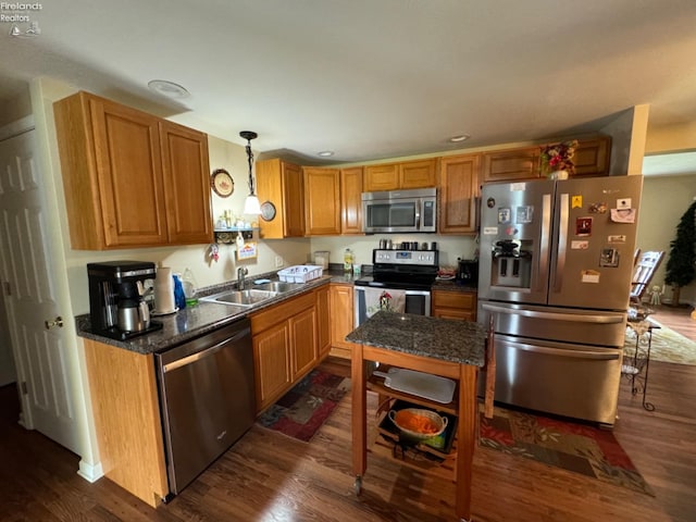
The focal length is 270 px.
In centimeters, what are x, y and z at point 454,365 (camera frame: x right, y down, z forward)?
(51, 50, 132)

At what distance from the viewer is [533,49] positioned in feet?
4.41

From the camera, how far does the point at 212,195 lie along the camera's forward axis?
2.50m

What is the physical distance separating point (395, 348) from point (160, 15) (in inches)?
69.4

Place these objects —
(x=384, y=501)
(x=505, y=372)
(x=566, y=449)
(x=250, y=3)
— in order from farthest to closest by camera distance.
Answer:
1. (x=505, y=372)
2. (x=566, y=449)
3. (x=384, y=501)
4. (x=250, y=3)

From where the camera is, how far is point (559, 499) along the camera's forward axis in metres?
1.55

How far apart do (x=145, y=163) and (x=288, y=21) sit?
1.22 m

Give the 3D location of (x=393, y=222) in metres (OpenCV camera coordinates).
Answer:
(0.51, -0.43, 3.06)

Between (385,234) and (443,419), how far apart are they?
2347 mm

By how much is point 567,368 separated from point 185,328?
277cm

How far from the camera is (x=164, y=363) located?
1449mm

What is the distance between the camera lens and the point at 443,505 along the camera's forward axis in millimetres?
1530

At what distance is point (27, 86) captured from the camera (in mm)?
1563

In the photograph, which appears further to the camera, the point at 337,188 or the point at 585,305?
the point at 337,188

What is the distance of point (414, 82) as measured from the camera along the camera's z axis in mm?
1646

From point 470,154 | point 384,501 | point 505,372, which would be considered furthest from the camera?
point 470,154

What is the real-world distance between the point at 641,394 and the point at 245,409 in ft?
11.4

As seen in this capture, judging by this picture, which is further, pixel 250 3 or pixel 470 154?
pixel 470 154

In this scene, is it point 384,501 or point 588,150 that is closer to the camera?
point 384,501

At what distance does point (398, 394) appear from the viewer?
4.76ft

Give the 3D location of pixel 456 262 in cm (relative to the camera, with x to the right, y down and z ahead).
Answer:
(128, 2, 323)

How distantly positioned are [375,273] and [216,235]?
178 centimetres

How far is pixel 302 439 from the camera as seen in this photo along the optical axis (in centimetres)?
202
